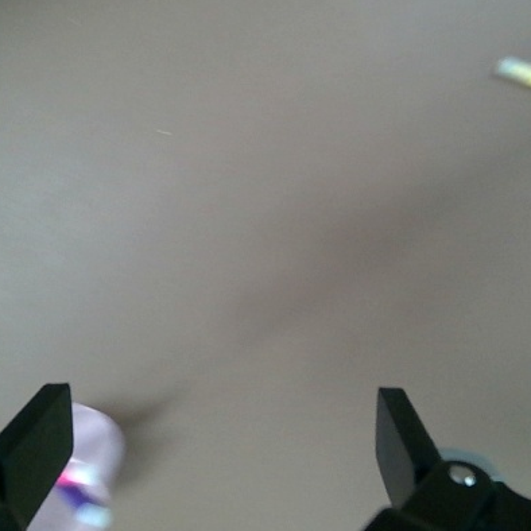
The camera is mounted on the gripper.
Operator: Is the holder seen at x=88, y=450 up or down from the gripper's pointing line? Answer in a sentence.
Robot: To aim directly at the holder seen at x=88, y=450, the end effector must shift, in its own frame, down.
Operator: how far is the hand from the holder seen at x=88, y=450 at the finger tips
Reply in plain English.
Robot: Straight-line range from the fingertips to the holder seen at x=88, y=450: 41.4 centimetres.
